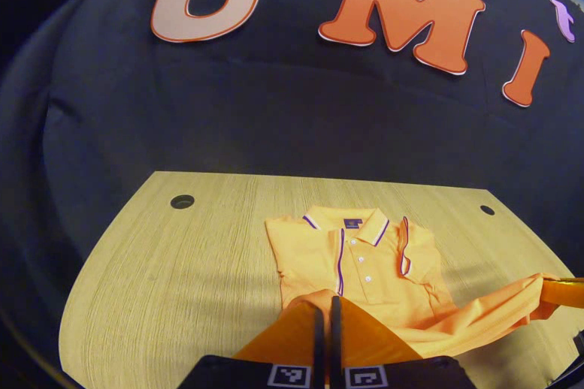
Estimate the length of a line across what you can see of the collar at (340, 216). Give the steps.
Actual size ~ 16.1 cm
Endpoints: (309, 208), (386, 230)
Apparent size = sqrt((386 - 309)**2 + (230 - 208)**2) = 80 px
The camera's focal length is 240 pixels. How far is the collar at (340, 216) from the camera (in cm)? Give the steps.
Distance from the camera = focal length * actual size / apparent size = 240 * 16.1 / 80 = 48.3 cm
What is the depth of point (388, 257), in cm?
40.1
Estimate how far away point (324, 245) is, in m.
0.40
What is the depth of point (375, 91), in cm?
46.8
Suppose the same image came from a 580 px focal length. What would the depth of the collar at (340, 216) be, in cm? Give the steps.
Distance from the camera = focal length * actual size / apparent size = 580 * 16.1 / 80 = 116.7 cm
